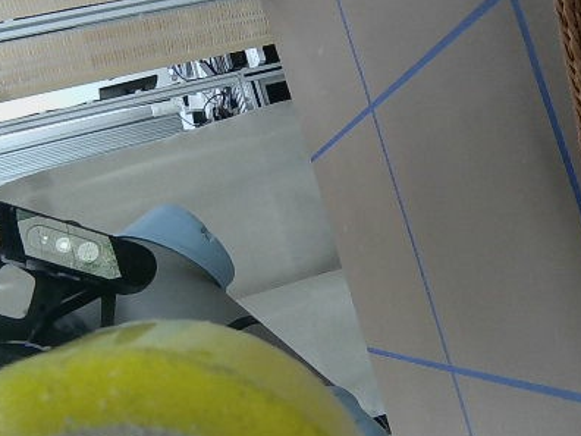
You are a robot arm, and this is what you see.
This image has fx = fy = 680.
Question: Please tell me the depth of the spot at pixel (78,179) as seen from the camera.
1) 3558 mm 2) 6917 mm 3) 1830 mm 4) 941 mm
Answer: 3

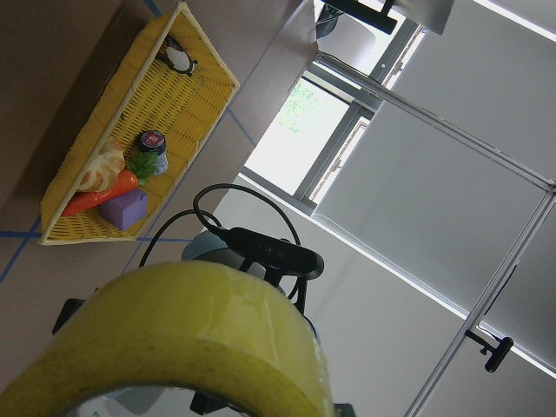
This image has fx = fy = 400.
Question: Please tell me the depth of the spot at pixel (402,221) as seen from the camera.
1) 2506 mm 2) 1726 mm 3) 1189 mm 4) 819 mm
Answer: 1

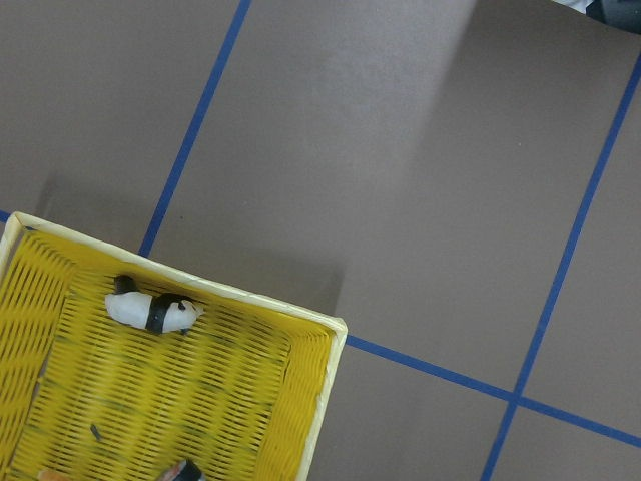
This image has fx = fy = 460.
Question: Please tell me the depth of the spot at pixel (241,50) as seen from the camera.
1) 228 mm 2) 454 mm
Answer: 2

